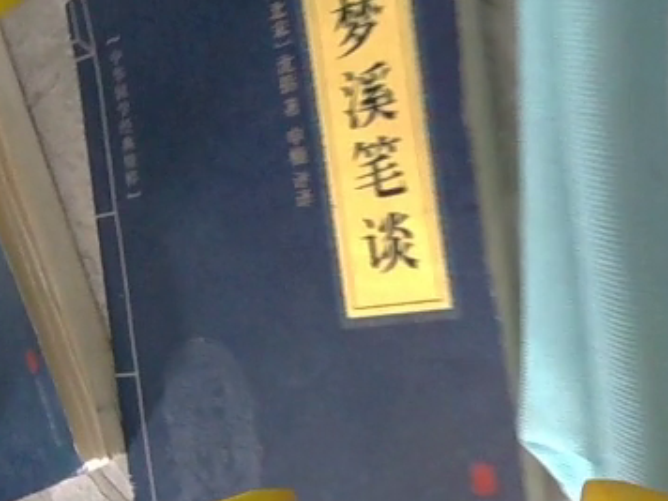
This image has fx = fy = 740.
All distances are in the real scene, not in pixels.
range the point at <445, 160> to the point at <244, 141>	62 millimetres
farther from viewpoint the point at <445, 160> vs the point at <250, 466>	The point at <250, 466>
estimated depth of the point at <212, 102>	214 millimetres
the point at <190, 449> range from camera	225 millimetres
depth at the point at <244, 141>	207 millimetres
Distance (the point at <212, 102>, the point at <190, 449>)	102 millimetres
